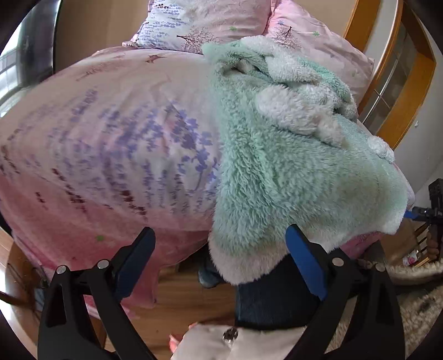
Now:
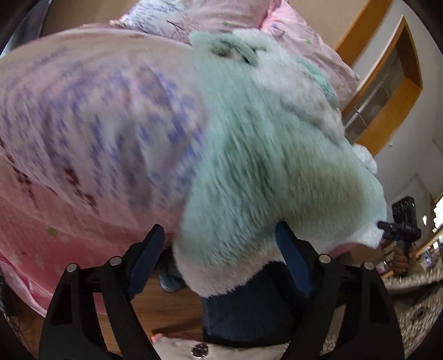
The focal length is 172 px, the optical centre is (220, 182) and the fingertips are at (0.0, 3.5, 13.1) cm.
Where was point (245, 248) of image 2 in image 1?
[260, 240]
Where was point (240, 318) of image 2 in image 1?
[267, 302]
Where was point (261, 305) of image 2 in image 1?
[285, 291]
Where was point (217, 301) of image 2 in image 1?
[248, 290]
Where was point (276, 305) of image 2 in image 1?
[298, 291]
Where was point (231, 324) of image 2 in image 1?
[259, 308]
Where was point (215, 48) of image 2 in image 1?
[226, 63]
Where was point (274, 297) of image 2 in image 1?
[297, 284]
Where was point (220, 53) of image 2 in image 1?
[232, 67]
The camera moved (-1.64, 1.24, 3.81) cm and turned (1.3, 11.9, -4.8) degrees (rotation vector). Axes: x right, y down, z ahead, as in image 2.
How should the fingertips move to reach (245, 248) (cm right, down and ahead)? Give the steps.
Same point in image 1: (260, 240)
Lens distortion: small
With the camera's turn undone = (260, 240) rotated by (-1.3, -11.9, 4.8) degrees = (219, 245)
Shift in x = 219 - 245 = -26 px
Pixels from centre = 219 - 220 = -1 px
Depth = (focal length · move right - pixels from centre · move ahead) / shift = (172 · (-1.64) - (-1) · 3.81) / (-26) = (-282.08 - (-3.81)) / (-26) = -278.27 / (-26) = 10.7 cm
Right of the camera ≈ 1.7 cm
Down from the camera ≈ 4.4 cm
From the fingertips = (right, down, depth) - fingertips = (1.7, 4.4, 10.7) - (0.0, 3.5, 13.1) = (1.7, 0.9, -2.4) cm
If I closed now, would that point be between the fingertips? maybe
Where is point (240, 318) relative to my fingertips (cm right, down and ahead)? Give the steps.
Same point in image 1: (267, 302)
Lens distortion: too large to triangulate
Depth by eye ≈ 18.1 cm
Right of the camera ≈ 2.7 cm
Down from the camera ≈ 18.8 cm
From the fingertips = (right, down, depth) - fingertips = (2.7, 18.8, 18.1) - (0.0, 3.5, 13.1) = (2.7, 15.3, 5.0) cm
If I closed now, would that point be between the fingertips? no
